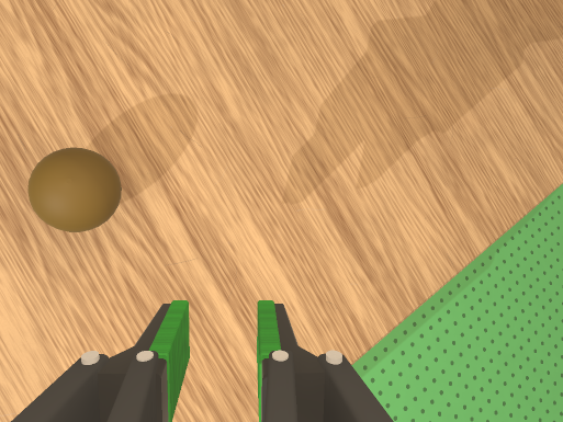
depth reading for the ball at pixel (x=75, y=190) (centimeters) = 16
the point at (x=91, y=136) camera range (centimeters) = 20
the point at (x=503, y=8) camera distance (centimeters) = 32
